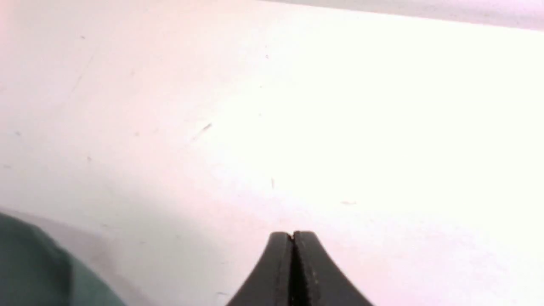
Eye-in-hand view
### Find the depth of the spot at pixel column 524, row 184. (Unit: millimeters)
~174 millimeters

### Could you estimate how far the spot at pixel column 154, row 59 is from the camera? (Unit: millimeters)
~267 millimeters

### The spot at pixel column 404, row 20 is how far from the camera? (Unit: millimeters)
~254 millimeters

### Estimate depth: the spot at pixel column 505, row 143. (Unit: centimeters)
~18.8 centimeters

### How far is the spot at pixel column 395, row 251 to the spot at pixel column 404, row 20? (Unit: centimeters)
~16.2 centimeters

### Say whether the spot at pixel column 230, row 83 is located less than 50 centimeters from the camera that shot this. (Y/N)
Y

